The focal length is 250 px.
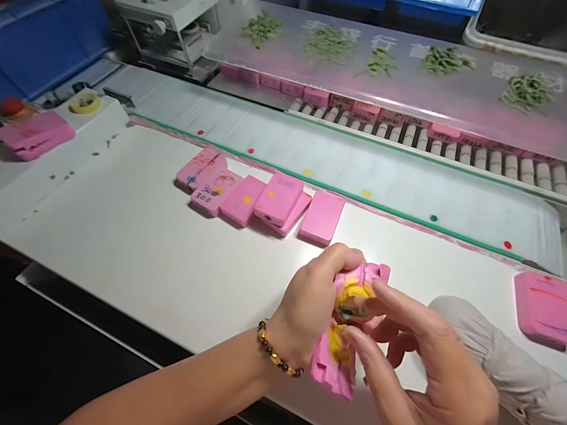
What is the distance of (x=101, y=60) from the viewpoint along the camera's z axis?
54.2cm

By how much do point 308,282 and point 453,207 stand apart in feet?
0.89

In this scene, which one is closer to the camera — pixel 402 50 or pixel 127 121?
pixel 402 50

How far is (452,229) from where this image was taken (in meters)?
0.34

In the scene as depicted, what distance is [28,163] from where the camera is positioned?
0.34 m

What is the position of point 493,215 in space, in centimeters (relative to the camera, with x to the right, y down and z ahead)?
(28.8, 0.4, 34.3)

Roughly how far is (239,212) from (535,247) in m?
0.39

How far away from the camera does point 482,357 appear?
22.3 centimetres

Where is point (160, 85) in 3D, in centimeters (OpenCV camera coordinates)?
(-23.7, -24.4, 47.8)

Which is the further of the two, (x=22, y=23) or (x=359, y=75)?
(x=22, y=23)

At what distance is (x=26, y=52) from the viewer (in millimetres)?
427

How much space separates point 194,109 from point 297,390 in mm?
448

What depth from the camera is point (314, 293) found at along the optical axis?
0.649ft

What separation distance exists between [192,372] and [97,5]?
686 millimetres

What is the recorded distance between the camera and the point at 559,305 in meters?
0.28

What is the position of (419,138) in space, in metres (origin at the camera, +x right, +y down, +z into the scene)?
(0.238, -0.129, 0.435)

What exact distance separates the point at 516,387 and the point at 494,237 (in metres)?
0.19

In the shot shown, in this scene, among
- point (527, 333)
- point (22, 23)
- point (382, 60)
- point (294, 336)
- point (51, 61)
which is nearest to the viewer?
point (294, 336)

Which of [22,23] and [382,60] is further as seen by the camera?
[22,23]

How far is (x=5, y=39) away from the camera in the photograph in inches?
15.55

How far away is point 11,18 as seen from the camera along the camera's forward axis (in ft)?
1.30

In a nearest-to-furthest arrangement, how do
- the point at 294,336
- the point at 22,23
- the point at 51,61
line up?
the point at 294,336 → the point at 22,23 → the point at 51,61

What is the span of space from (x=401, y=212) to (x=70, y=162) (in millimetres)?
495
